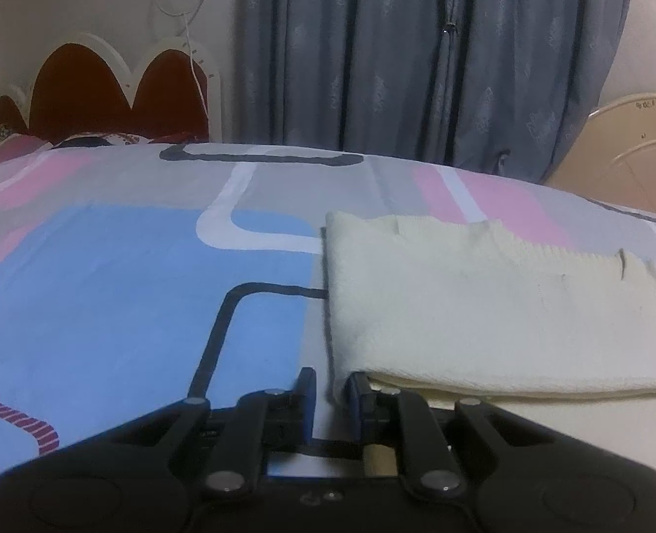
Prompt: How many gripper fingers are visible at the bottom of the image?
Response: Two fingers

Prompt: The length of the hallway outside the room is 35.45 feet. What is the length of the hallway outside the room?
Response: The hallway outside the room is 35.45 feet long.

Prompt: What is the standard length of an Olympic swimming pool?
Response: 50 metres

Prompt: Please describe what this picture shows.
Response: A black robotic gripper faces a folded cream knitted garment lying on a bed with a colourful patterned sheet, with grey-blue curtains in the background.

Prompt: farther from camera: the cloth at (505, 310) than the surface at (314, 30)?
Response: No.

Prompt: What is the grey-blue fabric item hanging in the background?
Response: A curtain

